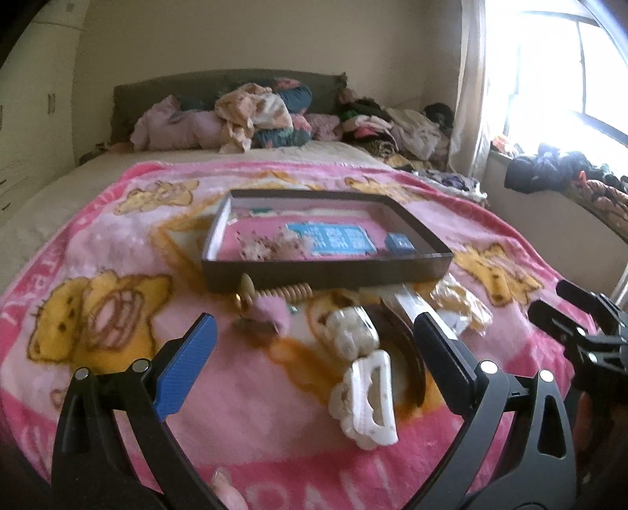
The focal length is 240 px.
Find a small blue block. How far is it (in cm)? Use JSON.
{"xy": [398, 242], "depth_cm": 31.5}
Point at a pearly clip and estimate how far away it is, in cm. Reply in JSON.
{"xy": [349, 332], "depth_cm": 17.9}
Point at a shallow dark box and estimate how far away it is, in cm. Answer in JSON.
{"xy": [326, 275], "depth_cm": 24.7}
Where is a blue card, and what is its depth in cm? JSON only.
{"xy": [334, 237], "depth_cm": 35.4}
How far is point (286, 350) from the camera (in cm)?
18.7
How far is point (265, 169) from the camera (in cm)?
67.2
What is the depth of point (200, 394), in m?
0.140
